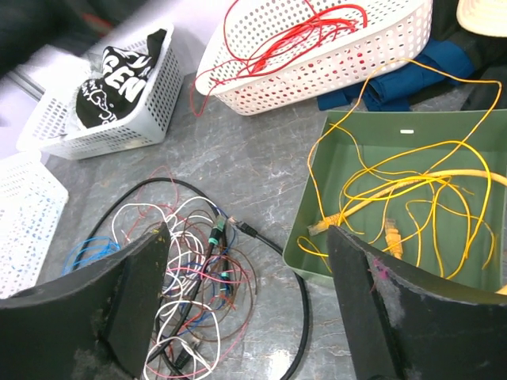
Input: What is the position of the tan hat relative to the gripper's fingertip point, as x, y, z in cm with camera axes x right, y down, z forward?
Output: (24.4, -20.6, 17.6)
